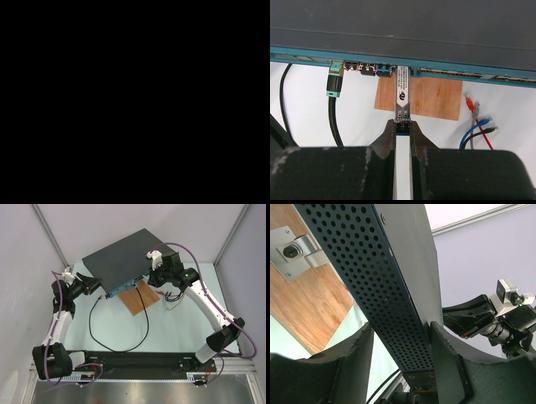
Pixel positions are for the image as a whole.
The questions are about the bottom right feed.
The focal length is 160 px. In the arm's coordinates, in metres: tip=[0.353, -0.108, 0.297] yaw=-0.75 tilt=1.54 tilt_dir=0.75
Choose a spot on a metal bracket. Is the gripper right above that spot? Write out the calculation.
Metal bracket: at (295, 251)
Going straight down, the gripper lands at: (402, 324)
Error right in the picture ≈ -0.023 m
Error up in the picture ≈ 0.202 m
Picture right, in the arm's axes = (cos(yaw), sin(yaw)) = (cos(-0.75), sin(-0.75)) = (0.732, -0.682)
Picture up, in the arm's axes = (-sin(yaw), cos(yaw)) = (0.682, 0.732)
Move = error right * picture right + error up * picture up = -0.023 * (0.732, -0.682) + 0.202 * (0.682, 0.732) = (0.121, 0.164) m
Goal = tip + move = (0.353, -0.108) + (0.121, 0.164) = (0.474, 0.056) m
Distance to move = sqrt(0.121^2 + 0.164^2) = 0.204 m
Lined up (within 0.02 m)? 0.204 >= 0.02, so no
